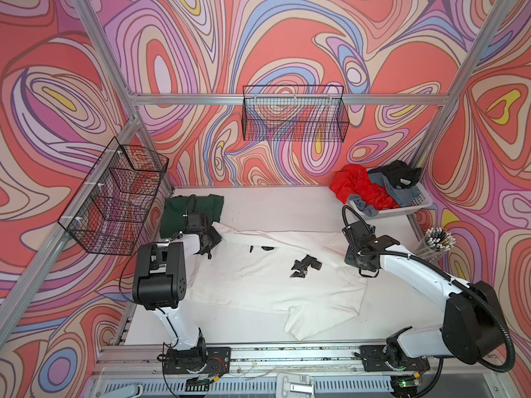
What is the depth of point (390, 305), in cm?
85.3
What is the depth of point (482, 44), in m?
0.786
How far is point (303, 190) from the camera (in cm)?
126.6
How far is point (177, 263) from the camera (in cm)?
51.9
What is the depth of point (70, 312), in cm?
66.1
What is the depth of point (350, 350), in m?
0.780
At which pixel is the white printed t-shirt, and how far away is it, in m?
(298, 276), 0.927 m
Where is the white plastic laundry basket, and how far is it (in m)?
(422, 198), 1.092 m
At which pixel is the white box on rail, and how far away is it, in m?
(287, 385), 0.683 m
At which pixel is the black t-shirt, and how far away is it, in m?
(399, 171), 1.141 m
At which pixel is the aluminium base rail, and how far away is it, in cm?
(480, 373), 73.2 cm
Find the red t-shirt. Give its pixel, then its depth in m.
(346, 181), 1.094 m
